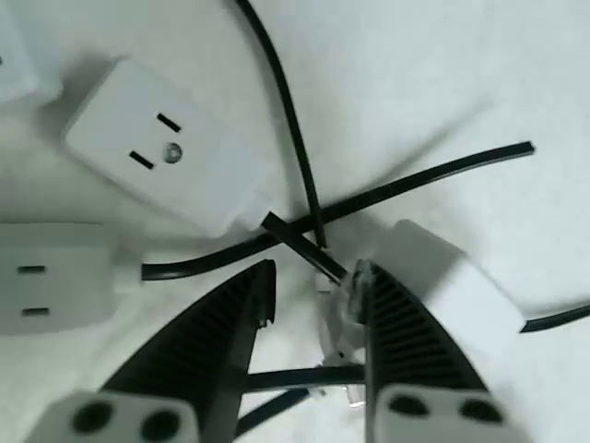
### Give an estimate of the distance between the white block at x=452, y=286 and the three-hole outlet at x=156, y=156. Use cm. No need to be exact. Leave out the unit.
10

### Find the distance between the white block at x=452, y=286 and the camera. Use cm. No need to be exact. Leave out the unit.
13

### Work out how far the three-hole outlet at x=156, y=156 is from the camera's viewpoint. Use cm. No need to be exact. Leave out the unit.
13

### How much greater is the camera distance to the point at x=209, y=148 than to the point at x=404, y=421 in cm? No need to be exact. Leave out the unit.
6

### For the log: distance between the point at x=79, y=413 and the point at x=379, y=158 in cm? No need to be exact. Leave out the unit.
12

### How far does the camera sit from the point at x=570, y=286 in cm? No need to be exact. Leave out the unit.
18

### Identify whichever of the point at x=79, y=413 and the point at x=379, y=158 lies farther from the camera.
point at x=379, y=158

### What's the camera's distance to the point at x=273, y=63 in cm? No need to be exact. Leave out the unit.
14

